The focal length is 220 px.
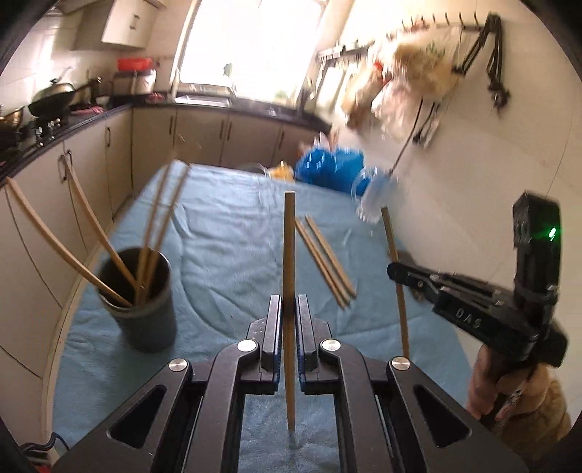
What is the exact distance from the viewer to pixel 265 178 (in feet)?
2.15

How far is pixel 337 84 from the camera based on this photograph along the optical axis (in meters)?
1.31

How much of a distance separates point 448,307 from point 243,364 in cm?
12.3

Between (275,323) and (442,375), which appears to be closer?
(275,323)

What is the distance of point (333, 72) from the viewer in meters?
1.36

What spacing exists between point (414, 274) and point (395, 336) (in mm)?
229

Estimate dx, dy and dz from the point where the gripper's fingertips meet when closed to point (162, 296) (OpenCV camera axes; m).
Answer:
(-0.112, 0.012, 0.041)

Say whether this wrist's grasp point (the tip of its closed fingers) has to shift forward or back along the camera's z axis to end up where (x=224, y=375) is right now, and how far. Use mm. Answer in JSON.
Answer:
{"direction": "back", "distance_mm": 69}

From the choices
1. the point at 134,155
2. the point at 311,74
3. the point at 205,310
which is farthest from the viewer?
the point at 311,74

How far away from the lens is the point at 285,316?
0.12 metres

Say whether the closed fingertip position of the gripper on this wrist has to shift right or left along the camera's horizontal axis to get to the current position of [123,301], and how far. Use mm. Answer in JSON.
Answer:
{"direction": "left", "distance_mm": 163}

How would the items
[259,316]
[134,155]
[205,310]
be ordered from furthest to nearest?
[134,155]
[259,316]
[205,310]

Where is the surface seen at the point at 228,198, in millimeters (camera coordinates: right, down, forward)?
(-143, -107, 510)

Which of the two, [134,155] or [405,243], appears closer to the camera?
[405,243]

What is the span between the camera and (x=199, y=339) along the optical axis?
244 mm

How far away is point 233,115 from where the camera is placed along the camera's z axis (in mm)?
1278

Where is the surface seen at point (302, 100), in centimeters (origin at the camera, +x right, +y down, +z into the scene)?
(11.3, -124.3, 167.1)

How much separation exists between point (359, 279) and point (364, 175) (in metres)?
0.34

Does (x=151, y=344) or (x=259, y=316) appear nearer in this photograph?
(x=151, y=344)

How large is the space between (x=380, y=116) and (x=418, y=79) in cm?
24.0

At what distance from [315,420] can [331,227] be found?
0.43 m

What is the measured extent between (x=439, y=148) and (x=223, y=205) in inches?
27.52

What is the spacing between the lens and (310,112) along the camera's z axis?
5.751 feet

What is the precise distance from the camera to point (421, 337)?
34.6 centimetres

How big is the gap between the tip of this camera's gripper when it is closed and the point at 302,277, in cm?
25.8

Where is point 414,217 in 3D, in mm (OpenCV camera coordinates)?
(442, -90, 698)

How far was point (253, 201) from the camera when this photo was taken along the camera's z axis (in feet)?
1.75
